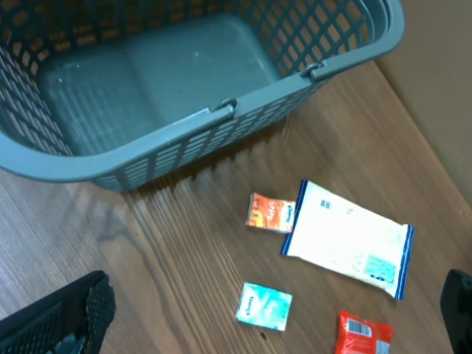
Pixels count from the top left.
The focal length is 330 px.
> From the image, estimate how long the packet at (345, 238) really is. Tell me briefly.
22.6 cm.
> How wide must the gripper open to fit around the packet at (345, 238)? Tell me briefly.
Best guess: 12.0 cm.
